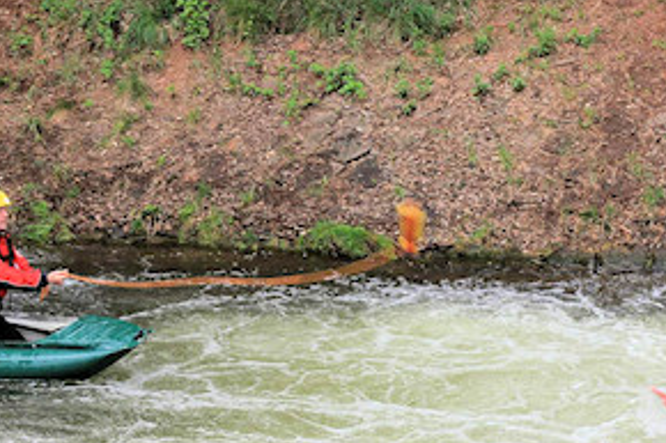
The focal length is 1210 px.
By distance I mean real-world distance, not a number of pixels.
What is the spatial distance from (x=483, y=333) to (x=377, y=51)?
15.6 ft

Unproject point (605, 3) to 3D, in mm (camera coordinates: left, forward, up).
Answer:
(-2986, 13206, 2392)

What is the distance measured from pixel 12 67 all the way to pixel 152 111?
1904 millimetres

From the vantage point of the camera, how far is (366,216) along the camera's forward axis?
1166 centimetres

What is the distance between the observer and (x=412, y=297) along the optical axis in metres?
10.4

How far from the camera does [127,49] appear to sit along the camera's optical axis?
1382cm

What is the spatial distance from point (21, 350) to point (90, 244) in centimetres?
346

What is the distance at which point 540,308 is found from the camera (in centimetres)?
1001

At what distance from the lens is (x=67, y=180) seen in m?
12.6

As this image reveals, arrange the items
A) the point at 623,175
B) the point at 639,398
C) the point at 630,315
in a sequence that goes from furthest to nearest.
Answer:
the point at 623,175, the point at 630,315, the point at 639,398

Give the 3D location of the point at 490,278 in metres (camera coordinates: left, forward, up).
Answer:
(-1.41, 10.80, -0.52)

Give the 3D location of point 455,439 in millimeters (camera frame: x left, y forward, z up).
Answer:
(-780, 7616, -1385)

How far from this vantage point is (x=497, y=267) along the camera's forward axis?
435 inches

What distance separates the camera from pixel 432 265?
1115cm

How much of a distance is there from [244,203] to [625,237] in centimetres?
372

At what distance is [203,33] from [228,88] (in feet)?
3.15

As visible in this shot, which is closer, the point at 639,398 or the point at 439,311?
the point at 639,398

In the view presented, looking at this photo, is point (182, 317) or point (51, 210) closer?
point (182, 317)

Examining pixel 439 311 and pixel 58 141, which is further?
pixel 58 141

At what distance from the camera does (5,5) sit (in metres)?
14.7

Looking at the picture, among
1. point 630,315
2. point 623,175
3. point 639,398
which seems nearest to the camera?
point 639,398

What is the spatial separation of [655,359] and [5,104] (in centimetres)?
791

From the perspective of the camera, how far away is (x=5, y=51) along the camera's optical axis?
14.1 metres
